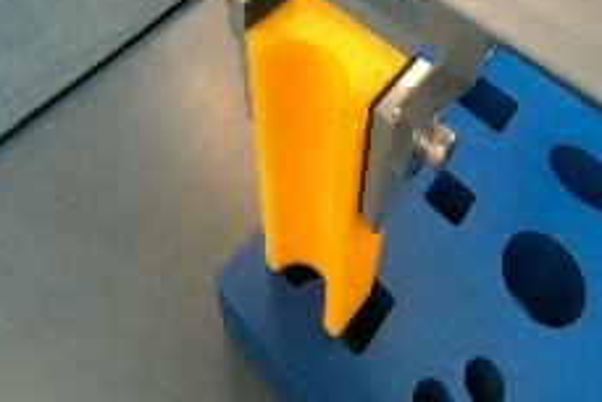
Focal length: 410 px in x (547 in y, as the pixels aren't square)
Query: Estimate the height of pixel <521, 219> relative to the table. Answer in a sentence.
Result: Its height is 5.0 centimetres.
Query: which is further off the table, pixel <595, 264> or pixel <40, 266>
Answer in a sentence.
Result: It's pixel <595, 264>.
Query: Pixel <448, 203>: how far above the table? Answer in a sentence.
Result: Its height is 3.3 centimetres.
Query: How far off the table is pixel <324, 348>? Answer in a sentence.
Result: It's 4.9 centimetres up.
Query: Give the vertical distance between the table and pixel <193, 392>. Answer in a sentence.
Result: Its height is 0.0 centimetres.
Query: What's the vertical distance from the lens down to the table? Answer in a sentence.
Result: It's 23.1 centimetres up.
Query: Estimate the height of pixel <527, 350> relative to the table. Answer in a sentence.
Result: It's 5.0 centimetres up.
